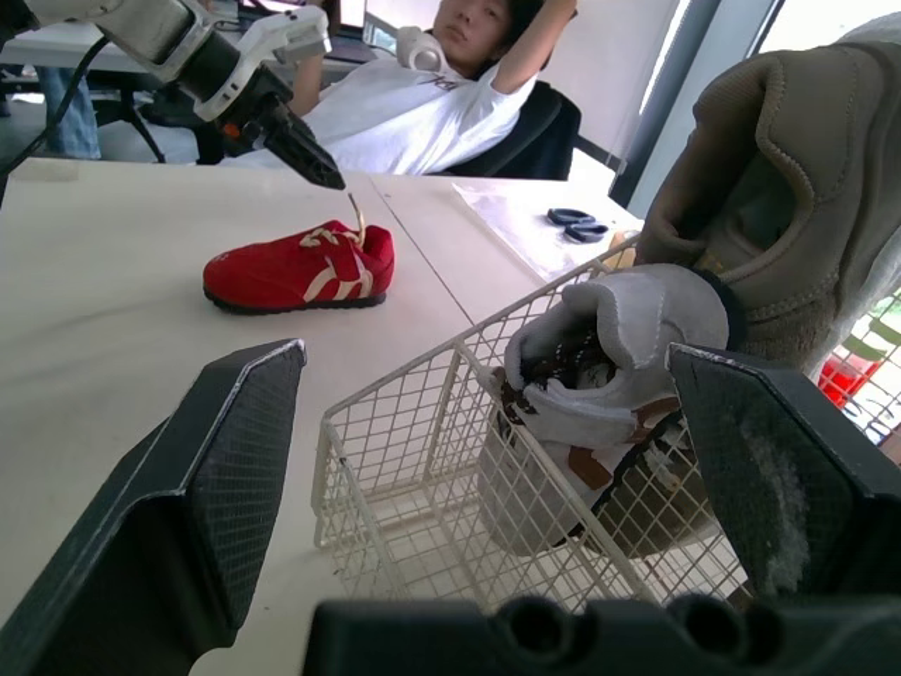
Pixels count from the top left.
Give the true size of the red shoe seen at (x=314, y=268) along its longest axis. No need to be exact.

Approximately 156 millimeters.

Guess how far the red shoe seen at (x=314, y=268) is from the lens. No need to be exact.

Approximately 462 millimeters.

